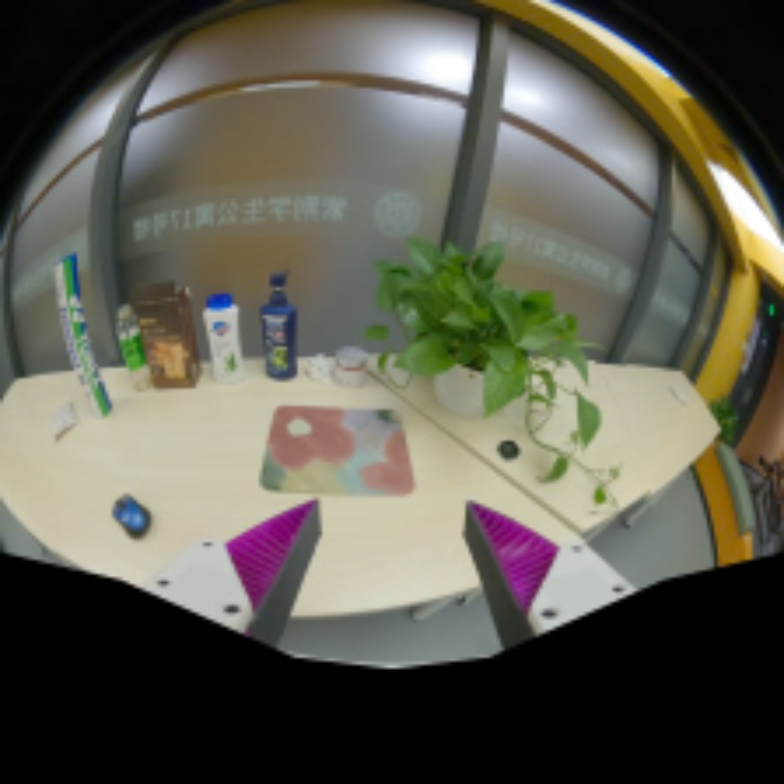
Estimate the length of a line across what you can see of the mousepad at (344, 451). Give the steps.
True size: about 25.5 cm
Edge pixels: (267, 451), (407, 451)
Apparent size = 407 - 267 = 140 px
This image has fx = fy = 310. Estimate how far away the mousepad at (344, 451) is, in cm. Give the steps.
Distance from the camera = focal length * true size / apparent size = 310 * 25.5 / 140 = 56.5 cm
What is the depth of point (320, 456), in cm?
51.5
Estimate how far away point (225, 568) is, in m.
0.079
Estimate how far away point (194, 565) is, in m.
0.076
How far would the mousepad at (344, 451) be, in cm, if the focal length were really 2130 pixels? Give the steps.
Distance from the camera = focal length * true size / apparent size = 2130 * 25.5 / 140 = 388.0 cm
